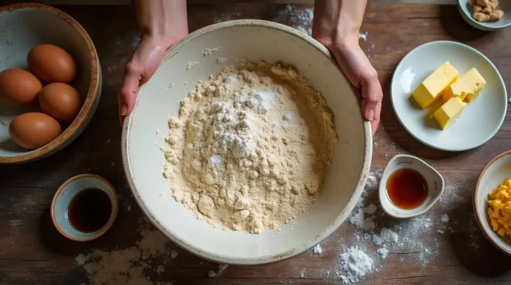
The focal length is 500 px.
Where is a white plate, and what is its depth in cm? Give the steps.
Pixel: (472, 114)
Opposite edges: (398, 64), (497, 129)
Apparent size = √((497 − 398)² + (129 − 64)²) = 118 px
Actual size ≈ 15.4 cm
Depth = focal length × actual size / apparent size = 500 × 15.4 / 118 = 65.3 cm
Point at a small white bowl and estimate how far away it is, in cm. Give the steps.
Pixel: (67, 198)
Opposite edges: (59, 232), (103, 178)
Apparent size = √((103 − 59)² + (232 − 178)²) = 70 px
Actual size ≈ 8.3 cm
Depth = focal length × actual size / apparent size = 500 × 8.3 / 70 = 59.3 cm
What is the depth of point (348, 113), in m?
0.555
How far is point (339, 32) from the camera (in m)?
0.590
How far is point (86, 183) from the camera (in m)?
0.610
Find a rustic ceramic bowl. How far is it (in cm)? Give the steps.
Pixel: (183, 83)
Opposite edges: (136, 103), (363, 185)
Apparent size = √((363 − 136)² + (185 − 103)²) = 241 px
Actual size ≈ 26.8 cm
Depth = focal length × actual size / apparent size = 500 × 26.8 / 241 = 55.6 cm
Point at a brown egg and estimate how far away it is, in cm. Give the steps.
Pixel: (34, 130)
Opposite edges: (8, 131), (61, 128)
Apparent size = √((61 − 8)² + (131 − 128)²) = 53 px
Actual size ≈ 6.2 cm
Depth = focal length × actual size / apparent size = 500 × 6.2 / 53 = 58.5 cm
